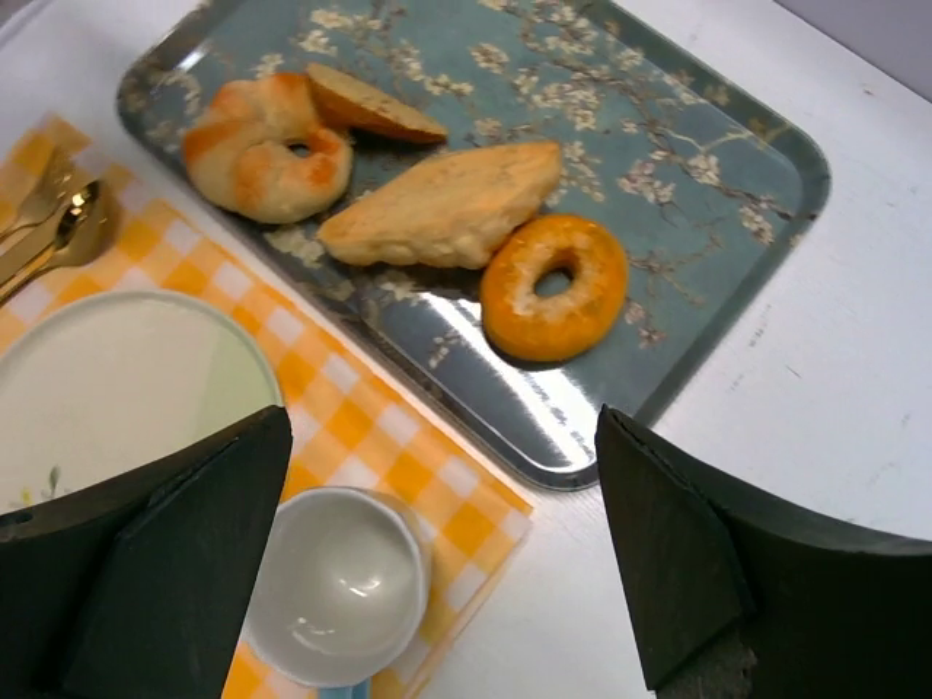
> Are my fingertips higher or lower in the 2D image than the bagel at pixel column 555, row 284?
lower
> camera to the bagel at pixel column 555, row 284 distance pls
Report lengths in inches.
approximately 15.0in
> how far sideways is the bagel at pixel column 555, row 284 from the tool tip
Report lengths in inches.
right 2.5in
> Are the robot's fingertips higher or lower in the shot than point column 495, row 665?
higher
